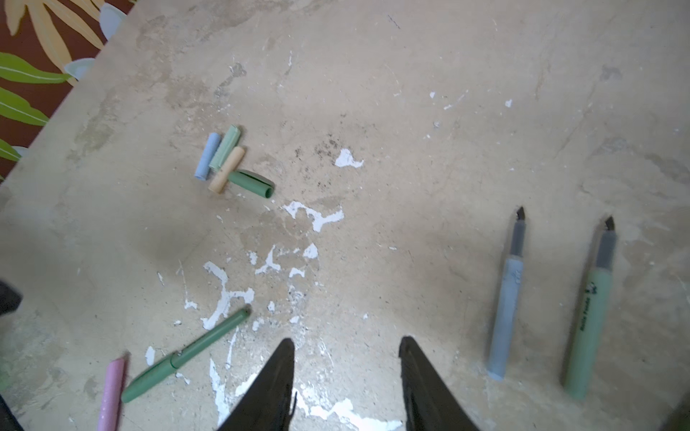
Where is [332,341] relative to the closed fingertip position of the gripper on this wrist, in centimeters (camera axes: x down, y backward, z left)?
(5.1, -11.2, 0.9)

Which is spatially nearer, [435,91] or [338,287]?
[338,287]

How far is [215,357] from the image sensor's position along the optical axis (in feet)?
0.746

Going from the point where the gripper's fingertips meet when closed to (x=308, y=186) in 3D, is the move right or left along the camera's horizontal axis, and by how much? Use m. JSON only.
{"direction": "left", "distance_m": 0.037}

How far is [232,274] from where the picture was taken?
249 mm

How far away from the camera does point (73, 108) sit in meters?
0.423

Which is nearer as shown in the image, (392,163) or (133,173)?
(392,163)

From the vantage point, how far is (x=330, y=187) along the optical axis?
252mm

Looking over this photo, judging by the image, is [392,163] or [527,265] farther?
[392,163]

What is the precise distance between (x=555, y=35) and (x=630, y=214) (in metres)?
0.178

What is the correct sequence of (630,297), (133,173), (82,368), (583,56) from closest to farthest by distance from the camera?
(630,297) < (583,56) < (82,368) < (133,173)

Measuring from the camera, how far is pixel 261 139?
296mm

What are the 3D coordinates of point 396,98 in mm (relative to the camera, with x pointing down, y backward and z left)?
(-118, -266, -58)

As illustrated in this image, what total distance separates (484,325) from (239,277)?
223mm

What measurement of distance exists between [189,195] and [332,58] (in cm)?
24.0

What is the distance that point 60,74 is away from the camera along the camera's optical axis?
1.514 feet

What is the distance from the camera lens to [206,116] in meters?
0.332

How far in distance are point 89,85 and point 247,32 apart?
319mm

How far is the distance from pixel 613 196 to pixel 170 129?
491mm

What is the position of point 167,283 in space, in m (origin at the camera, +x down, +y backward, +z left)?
(0.071, -0.266, 0.194)

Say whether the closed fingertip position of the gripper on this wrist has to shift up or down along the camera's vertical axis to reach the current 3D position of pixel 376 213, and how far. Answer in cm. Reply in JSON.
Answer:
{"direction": "up", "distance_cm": 5.1}

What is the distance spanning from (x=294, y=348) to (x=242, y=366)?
0.175ft

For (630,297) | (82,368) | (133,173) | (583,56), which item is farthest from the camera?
(133,173)

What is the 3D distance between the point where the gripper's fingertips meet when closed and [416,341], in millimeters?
122

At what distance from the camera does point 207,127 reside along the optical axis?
0.325 m

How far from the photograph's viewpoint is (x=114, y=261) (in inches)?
11.56

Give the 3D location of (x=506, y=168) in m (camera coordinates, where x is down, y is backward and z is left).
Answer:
(-0.038, -0.215, -0.144)
